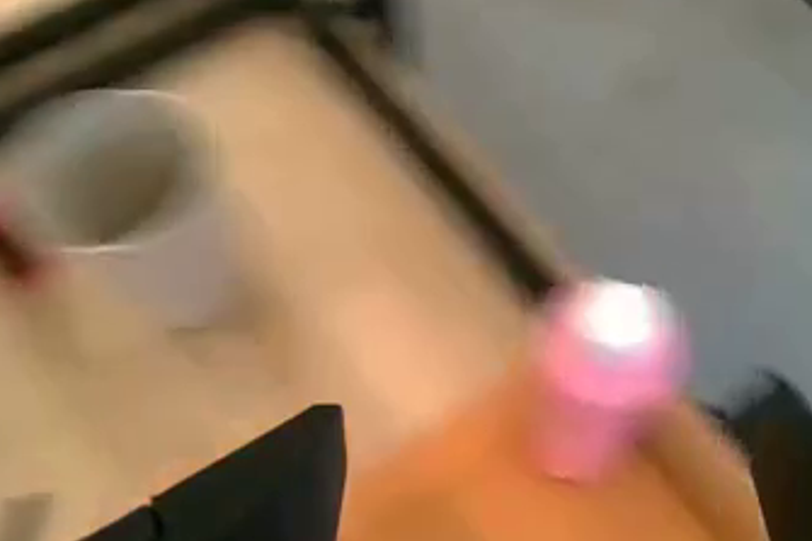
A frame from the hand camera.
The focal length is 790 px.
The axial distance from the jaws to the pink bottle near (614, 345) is 0.17 meters.
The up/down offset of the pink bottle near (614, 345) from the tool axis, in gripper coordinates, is 0.06 meters down.
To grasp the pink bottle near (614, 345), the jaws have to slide right.
